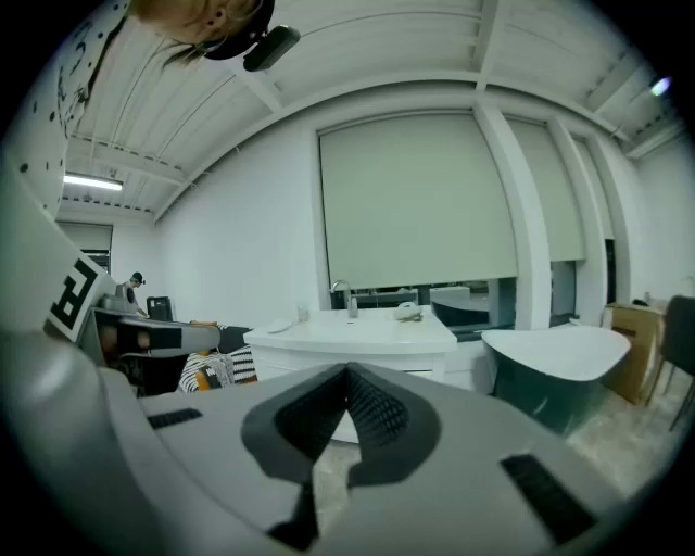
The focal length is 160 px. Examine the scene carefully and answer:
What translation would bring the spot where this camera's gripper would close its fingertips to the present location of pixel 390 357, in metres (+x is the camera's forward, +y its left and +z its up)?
(0.487, -0.163, -0.255)

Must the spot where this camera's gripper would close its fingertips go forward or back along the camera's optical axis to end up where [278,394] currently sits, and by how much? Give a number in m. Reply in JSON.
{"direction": "back", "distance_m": 0.041}

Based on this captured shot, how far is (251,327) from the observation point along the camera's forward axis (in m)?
1.38

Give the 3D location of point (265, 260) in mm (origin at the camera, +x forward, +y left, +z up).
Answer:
(1293, 720, 159)

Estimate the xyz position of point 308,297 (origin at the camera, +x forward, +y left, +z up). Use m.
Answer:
(1.199, 0.310, -0.137)

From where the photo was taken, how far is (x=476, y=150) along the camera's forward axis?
95.7 cm

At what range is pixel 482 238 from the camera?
3.334ft

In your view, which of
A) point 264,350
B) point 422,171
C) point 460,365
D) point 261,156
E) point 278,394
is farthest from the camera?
point 261,156

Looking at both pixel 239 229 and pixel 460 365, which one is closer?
pixel 460 365

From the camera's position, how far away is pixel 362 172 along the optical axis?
1225mm

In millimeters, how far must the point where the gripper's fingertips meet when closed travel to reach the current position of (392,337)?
612

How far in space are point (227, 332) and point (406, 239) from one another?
6.194 feet

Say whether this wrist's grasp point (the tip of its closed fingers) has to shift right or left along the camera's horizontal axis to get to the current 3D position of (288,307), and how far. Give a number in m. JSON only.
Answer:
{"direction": "left", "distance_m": 0.490}

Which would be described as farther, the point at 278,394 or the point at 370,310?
the point at 370,310

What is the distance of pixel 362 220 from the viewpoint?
1.25 m

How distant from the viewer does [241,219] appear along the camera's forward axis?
53.62 inches

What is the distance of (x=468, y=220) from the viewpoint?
103.8 centimetres

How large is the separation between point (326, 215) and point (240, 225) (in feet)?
2.81

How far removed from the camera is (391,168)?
1.16m

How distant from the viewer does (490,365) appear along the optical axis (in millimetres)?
637

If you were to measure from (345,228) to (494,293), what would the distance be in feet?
5.07

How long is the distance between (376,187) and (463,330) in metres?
1.48

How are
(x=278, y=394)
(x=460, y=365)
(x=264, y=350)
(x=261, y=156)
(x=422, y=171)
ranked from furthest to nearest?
(x=261, y=156) → (x=422, y=171) → (x=460, y=365) → (x=264, y=350) → (x=278, y=394)

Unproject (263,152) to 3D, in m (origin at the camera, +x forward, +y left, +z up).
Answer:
(1.283, 0.870, 1.263)

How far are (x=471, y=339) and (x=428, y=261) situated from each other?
78.7cm

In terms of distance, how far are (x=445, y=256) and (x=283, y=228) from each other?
126.7 centimetres

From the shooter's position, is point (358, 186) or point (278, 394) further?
point (358, 186)
